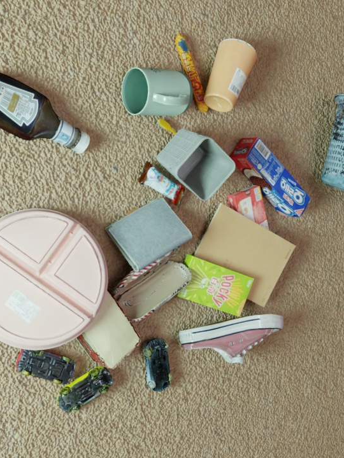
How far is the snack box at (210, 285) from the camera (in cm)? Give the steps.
Endpoints: (184, 260), (252, 283)
Real span ~ 14.5 cm
Span in pixels = sqrt((252 - 184)**2 + (283 - 260)**2) = 72 px
Focal length ~ 580 px
Depth = focal length * real span / span in pixels = 580 * 14.5 / 72 = 116.8 cm
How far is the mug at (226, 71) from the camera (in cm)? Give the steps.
Endpoints: (241, 39), (219, 111)
Real span ~ 14.4 cm
Span in pixels = sqrt((241 - 219)**2 + (111 - 39)**2) = 75 px
Depth = focal length * real span / span in pixels = 580 * 14.4 / 75 = 111.4 cm
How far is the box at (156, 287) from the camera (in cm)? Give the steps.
Endpoints: (121, 310), (184, 264)
Real span ~ 14.3 cm
Span in pixels = sqrt((184 - 121)**2 + (310 - 264)**2) = 78 px
Depth = focal length * real span / span in pixels = 580 * 14.3 / 78 = 106.3 cm
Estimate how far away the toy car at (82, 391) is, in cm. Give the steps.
Endpoints: (59, 405), (109, 373)
Real span ~ 10.7 cm
Span in pixels = sqrt((109 - 59)**2 + (405 - 373)**2) = 59 px
Depth = focal length * real span / span in pixels = 580 * 10.7 / 59 = 105.2 cm
